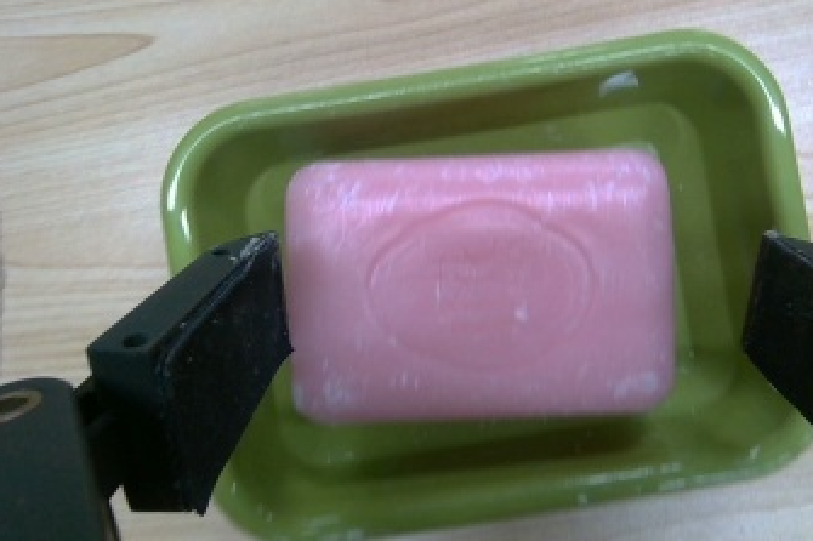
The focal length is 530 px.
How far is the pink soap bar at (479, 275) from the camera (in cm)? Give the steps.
Real size ≈ 5.1 cm
Edge pixels: (475, 158), (485, 415)
Size in the image = sqrt((485 - 475)^2 + (415 - 158)^2) = 257 px
Distance = focal length * real size / size in the image = 530 * 5.1 / 257 = 10.5 cm
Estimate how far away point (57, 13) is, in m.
0.145
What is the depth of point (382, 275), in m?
0.101
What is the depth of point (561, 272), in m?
0.101
